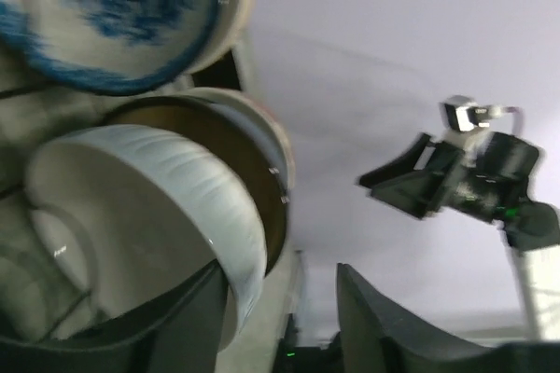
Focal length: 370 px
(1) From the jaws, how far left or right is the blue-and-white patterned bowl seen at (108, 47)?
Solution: Left: 101 mm
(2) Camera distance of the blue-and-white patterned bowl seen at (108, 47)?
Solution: 202 mm
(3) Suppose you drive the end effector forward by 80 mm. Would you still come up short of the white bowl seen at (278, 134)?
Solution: Yes
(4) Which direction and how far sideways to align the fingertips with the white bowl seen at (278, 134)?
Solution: Left: 8 mm
